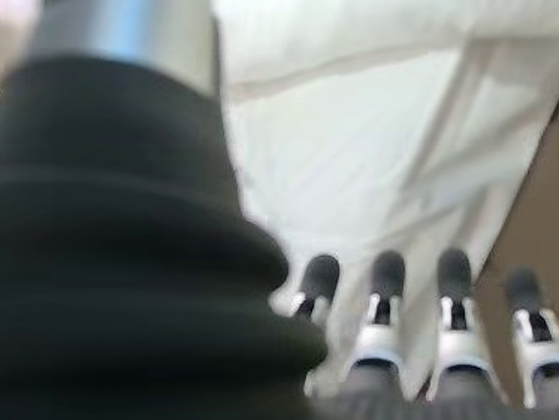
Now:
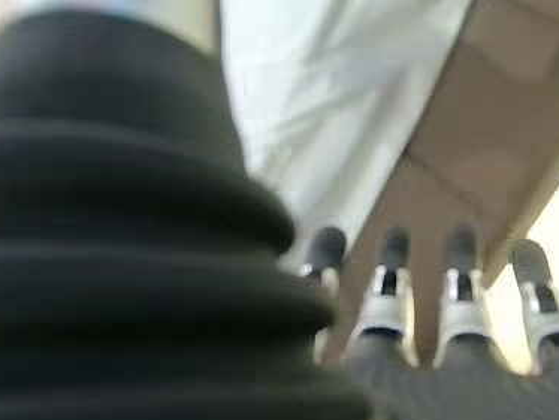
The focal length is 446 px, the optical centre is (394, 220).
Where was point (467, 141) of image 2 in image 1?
[547, 249]
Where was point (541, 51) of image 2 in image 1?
out of view
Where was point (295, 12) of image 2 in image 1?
[396, 148]
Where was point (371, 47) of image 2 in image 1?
[457, 171]
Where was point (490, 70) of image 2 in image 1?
out of view
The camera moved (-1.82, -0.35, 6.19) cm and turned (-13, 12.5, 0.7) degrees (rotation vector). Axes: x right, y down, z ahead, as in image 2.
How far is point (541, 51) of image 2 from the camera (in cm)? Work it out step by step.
In image 1: out of view, so can't triangulate
Depth by eye ≈ 45.5 cm
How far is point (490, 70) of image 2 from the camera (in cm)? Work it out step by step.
In image 1: out of view, so can't triangulate
Depth by eye ≈ 48.4 cm
